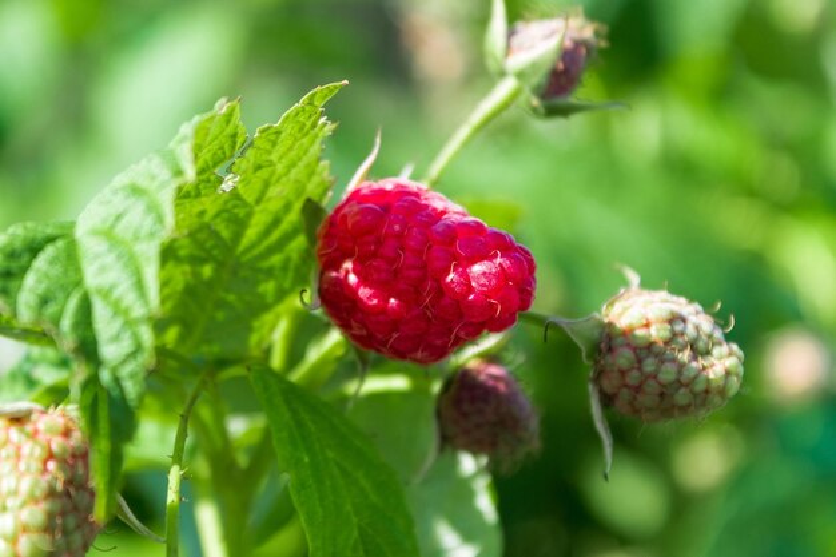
Depth to the green stem located at <476, 124>, please. 256 mm
Need depth of the sunlit leaf located at <245, 238> from the camera. 228 mm
Tell me the distance from the viewpoint to the ripe red raspberry located at <418, 271>. 218 mm
How much distance separates the camera from the unripe green raspberry located at <664, 357>? 225 mm
Estimate the camera's range to the point at <659, 374>. 225 mm
Judging from the image, how far is the sunlit leaf located at <245, 238> from the point at <365, 313>? 16 mm
The green stem located at <476, 124> from the unripe green raspberry located at <664, 357>, distance? 43 mm
How far off is the point at <59, 432> from whoever took this picture? 212 mm
